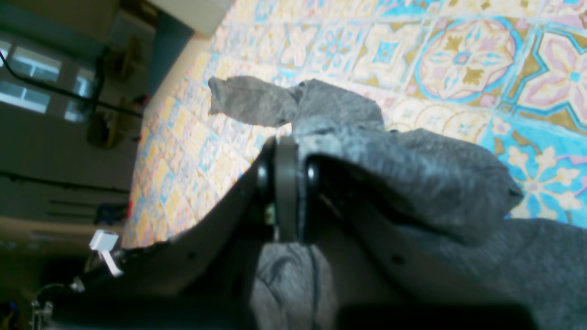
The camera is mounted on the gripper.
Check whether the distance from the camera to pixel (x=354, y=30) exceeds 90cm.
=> No.
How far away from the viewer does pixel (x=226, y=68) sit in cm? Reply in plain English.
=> Looking through the camera, pixel (x=226, y=68) is about 63.3cm away.
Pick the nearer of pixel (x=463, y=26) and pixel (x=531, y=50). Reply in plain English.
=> From the camera's viewpoint, the closer of pixel (x=463, y=26) and pixel (x=531, y=50) is pixel (x=531, y=50).
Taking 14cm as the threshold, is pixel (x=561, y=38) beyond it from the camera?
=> Yes.
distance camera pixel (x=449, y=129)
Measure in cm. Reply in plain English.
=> The scene depth at pixel (x=449, y=129) is 23.6cm.
